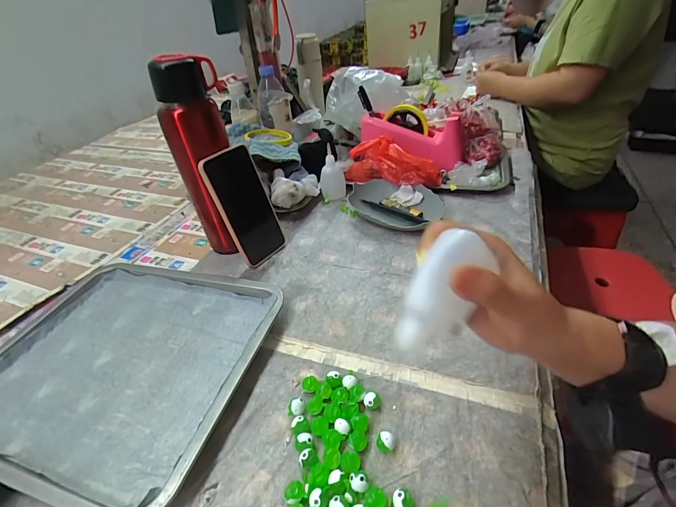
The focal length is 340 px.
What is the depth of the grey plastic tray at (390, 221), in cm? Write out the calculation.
Endpoints: (347, 199), (444, 212)
True span: about 16.5 cm
Apparent span = sqrt((444 - 347)^2 + (212 - 199)^2) = 98 px
Distance = focal length * true span / apparent span = 340 * 16.5 / 98 = 57.2 cm
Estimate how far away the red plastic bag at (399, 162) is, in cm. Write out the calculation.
Endpoints: (345, 172), (442, 179)
True span: about 17.4 cm
Apparent span = sqrt((442 - 345)^2 + (179 - 172)^2) = 97 px
Distance = focal length * true span / apparent span = 340 * 17.4 / 97 = 61.0 cm
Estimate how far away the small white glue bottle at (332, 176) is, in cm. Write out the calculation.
Endpoints: (328, 144), (339, 199)
True span: about 10.4 cm
Apparent span = sqrt((339 - 328)^2 + (199 - 144)^2) = 56 px
Distance = focal length * true span / apparent span = 340 * 10.4 / 56 = 63.1 cm
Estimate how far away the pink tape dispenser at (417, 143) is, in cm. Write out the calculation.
Endpoints: (361, 141), (463, 142)
True span: about 19.4 cm
Apparent span = sqrt((463 - 361)^2 + (142 - 141)^2) = 102 px
Distance = focal length * true span / apparent span = 340 * 19.4 / 102 = 64.7 cm
